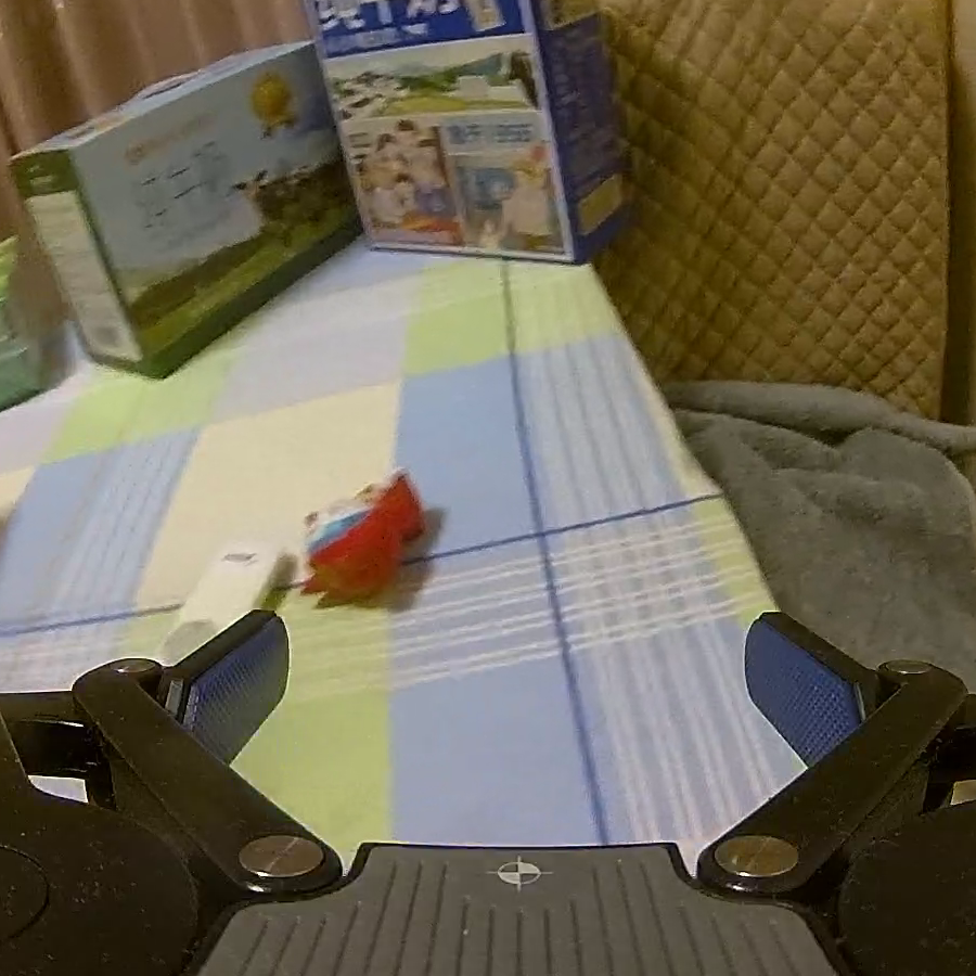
Prompt: Image-space vertical direction needed to move the toy @ (x=363, y=534) onto the quilted chair @ (x=780, y=166): up or down?
Response: up

Prompt: With fingers that open to 3.8 in, is the toy @ (x=363, y=534) too wide for the gripper to close around it?
Response: no

Prompt: In this photo, with respect to the toy @ (x=363, y=534), does the quilted chair @ (x=780, y=166) appear left or right?
Response: right

Prompt: When the quilted chair @ (x=780, y=166) is moved over to the toy @ (x=363, y=534), does it end up farther from the camera or closer to it?
Response: closer

